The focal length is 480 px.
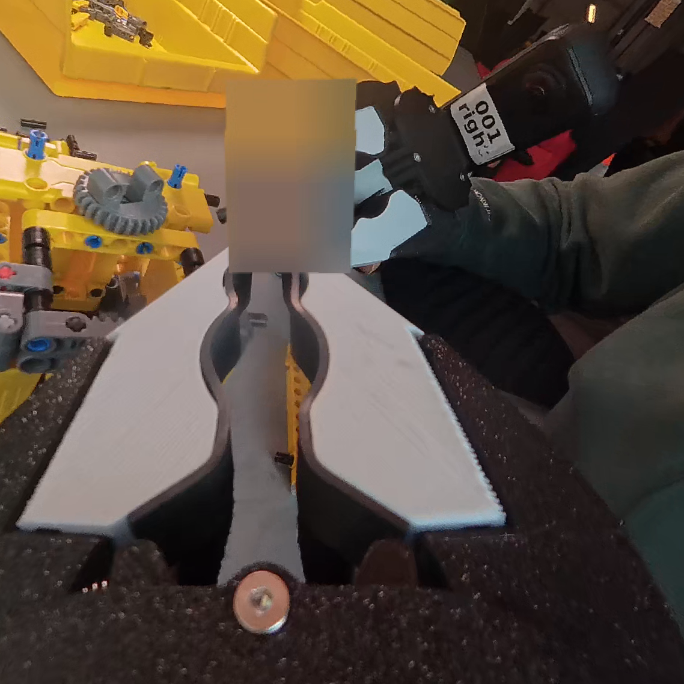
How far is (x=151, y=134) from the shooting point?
1.221 ft

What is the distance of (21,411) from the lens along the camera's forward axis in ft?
0.24

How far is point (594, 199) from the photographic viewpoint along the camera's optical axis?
426 mm

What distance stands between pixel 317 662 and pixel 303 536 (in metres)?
0.18

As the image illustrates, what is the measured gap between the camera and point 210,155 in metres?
0.40

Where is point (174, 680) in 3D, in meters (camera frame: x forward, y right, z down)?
(0.048, -0.017, 0.032)

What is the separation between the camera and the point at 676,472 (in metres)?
0.27

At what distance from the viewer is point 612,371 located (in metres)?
0.33

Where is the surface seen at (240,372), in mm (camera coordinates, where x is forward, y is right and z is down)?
(263, -59, 15)

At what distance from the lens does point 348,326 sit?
101 millimetres

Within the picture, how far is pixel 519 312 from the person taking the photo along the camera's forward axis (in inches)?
17.70

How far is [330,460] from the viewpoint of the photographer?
0.07m

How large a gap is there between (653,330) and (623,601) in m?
0.31

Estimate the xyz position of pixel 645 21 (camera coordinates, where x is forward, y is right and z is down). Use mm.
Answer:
(4910, 2893, -3158)
